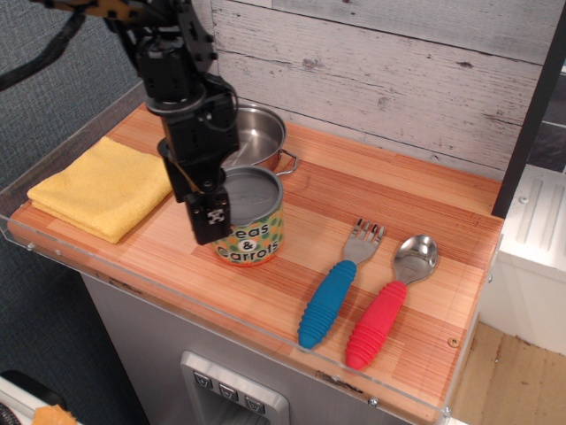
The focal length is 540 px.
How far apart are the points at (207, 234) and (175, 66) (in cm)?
12.5
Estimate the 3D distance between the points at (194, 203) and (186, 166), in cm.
2.6
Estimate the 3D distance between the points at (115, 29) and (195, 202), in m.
0.12
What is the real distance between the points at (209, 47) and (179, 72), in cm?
3.3
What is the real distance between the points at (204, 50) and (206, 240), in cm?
13.6
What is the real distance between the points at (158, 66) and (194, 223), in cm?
10.7
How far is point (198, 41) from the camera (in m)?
0.33
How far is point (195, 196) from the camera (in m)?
0.36
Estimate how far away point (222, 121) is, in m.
0.36
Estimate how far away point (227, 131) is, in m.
0.37
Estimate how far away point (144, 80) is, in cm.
33.4
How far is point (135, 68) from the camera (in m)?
0.34
